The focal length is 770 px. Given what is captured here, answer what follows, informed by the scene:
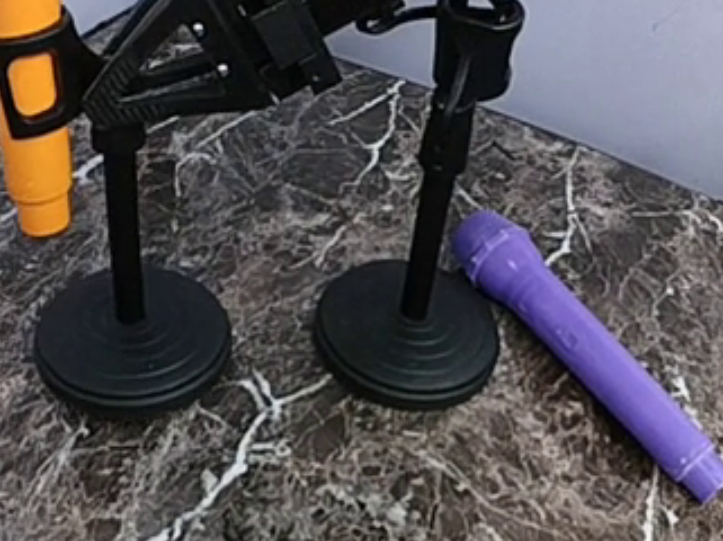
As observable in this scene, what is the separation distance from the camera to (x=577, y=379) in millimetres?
460

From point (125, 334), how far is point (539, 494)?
24.1 cm

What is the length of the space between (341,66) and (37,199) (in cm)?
44.5

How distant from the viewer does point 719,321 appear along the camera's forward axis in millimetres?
525

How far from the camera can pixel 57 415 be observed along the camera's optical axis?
0.39 metres

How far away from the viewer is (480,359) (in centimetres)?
44.3

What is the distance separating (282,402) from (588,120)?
0.48 m

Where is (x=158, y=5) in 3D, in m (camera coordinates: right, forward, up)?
(-0.083, 0.297, 0.109)

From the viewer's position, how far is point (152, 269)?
0.45m

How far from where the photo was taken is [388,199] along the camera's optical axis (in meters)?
0.57

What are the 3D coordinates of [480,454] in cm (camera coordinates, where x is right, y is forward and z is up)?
(6.5, 41.0, -10.0)

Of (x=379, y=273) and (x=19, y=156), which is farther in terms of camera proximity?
(x=379, y=273)

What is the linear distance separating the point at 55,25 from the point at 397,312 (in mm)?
254

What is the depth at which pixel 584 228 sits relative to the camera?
1.909 feet

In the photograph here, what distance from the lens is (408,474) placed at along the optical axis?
1.293ft

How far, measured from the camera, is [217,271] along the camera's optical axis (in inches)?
19.20

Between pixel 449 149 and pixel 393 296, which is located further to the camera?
pixel 393 296

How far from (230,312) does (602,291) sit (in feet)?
0.84

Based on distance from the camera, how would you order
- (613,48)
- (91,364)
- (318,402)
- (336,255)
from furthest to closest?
(613,48) > (336,255) > (318,402) > (91,364)

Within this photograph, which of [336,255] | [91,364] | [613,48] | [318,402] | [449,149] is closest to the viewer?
[449,149]

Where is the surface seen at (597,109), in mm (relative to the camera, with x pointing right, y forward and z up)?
(231, 731, 162)

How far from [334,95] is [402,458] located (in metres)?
0.38

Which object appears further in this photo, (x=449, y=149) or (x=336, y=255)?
(x=336, y=255)
